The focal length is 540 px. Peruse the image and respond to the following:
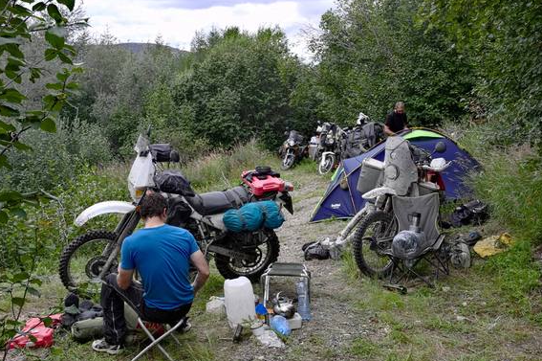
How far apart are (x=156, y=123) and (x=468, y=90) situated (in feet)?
35.6

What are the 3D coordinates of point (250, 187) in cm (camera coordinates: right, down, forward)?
(-20, 7, 532)

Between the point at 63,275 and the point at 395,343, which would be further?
the point at 63,275

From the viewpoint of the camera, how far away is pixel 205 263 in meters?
3.84

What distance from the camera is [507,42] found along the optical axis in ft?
15.5

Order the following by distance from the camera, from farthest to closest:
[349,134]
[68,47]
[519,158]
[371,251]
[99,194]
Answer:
[349,134], [99,194], [519,158], [371,251], [68,47]

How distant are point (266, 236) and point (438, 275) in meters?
1.77

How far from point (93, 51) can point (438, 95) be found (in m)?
20.1

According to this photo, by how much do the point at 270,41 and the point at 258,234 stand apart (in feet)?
57.8

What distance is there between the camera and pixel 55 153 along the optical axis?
1343 cm

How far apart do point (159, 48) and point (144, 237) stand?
1234 inches

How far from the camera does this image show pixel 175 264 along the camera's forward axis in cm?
369

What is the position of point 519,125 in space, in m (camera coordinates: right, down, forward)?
(2.28, -0.50, 4.99)

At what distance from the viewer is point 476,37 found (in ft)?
18.0

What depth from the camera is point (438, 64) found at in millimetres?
13207

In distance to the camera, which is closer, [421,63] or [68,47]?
[68,47]

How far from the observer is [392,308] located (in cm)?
470

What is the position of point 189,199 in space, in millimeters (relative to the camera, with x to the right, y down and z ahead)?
(-735, 173, 4896)

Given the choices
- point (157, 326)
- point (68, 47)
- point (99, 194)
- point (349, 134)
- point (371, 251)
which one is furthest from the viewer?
point (349, 134)

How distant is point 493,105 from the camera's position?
23.0 ft

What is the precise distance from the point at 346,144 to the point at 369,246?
636 centimetres

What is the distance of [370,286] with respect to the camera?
520cm

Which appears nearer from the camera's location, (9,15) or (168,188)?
(9,15)
